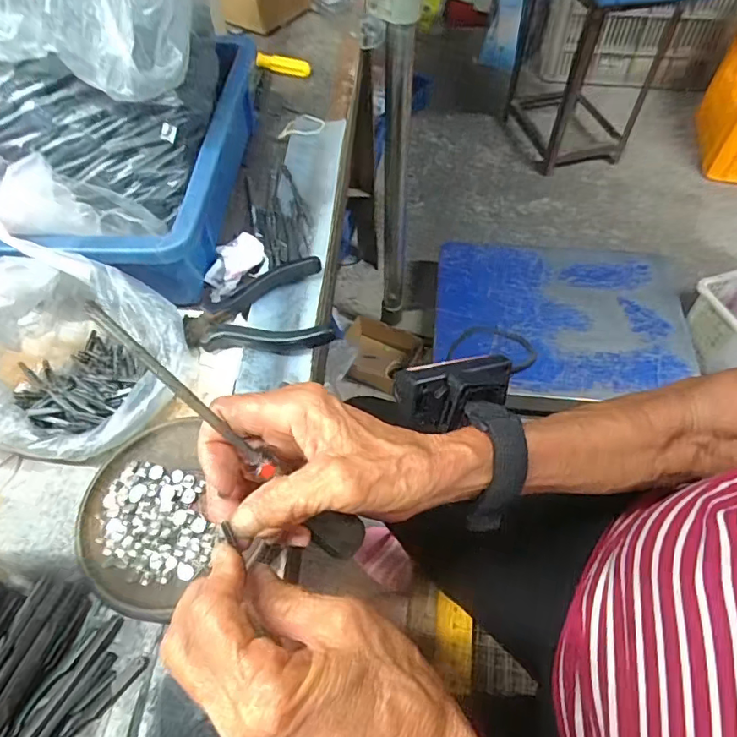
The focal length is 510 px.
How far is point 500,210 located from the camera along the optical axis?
143.2 cm

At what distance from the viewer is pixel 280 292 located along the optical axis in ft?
1.304

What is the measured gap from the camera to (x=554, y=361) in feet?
3.247

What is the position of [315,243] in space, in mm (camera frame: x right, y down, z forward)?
(-44, -103, 427)

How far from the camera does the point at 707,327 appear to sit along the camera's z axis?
1.033 metres

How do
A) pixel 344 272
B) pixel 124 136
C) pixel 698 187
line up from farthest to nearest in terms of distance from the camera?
pixel 698 187
pixel 344 272
pixel 124 136

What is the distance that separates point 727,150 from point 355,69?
124.6 centimetres

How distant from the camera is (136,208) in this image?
382mm

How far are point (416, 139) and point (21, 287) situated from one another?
1510 millimetres

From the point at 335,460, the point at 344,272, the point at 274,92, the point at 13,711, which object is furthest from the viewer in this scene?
the point at 344,272

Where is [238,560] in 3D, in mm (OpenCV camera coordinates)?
(-54, 80, 214)

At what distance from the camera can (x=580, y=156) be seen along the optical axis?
1.504 metres

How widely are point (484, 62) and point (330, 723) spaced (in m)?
2.168

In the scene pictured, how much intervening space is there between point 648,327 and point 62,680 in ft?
3.525

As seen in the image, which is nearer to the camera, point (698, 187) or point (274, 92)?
point (274, 92)

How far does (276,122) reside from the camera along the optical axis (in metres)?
0.542

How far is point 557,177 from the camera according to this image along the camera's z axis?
4.877 feet

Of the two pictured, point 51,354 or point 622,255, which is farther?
point 622,255

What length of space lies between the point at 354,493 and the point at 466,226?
1.285 metres

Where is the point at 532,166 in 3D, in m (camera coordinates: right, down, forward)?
(0.491, -0.602, 1.537)

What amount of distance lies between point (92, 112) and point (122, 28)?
2.58 inches

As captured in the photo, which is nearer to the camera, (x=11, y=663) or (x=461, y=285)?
(x=11, y=663)

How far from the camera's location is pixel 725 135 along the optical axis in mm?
1342
